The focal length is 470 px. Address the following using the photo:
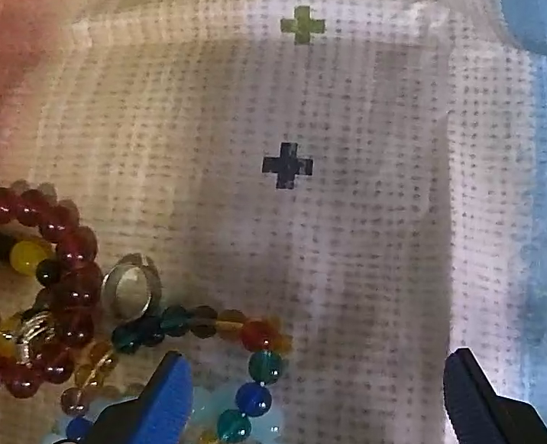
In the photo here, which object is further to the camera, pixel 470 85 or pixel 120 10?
pixel 120 10

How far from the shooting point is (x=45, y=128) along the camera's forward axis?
0.168 meters

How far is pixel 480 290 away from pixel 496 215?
0.085ft

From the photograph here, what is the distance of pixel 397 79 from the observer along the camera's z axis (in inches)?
6.19

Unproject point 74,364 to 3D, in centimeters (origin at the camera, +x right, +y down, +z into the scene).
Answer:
(-6.6, 4.5, 13.9)

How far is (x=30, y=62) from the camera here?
17.9cm

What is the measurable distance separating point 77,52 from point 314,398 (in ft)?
0.530

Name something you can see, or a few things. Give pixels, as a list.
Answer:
- multicolour bead bracelet (227, 358)
- small gold wire charm (35, 335)
- silver ring (131, 286)

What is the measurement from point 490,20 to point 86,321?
0.190m

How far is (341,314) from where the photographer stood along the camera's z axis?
0.447 ft

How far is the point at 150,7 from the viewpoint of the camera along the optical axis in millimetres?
176

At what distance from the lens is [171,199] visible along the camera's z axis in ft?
0.503

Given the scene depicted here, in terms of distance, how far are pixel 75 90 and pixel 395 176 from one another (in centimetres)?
12.7

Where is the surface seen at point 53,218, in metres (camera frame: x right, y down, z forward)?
(-0.078, -0.002, 0.153)

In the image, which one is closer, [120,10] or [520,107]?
[520,107]

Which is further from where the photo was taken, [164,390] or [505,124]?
[505,124]

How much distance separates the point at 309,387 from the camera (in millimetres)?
131

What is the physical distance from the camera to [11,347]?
0.133 meters
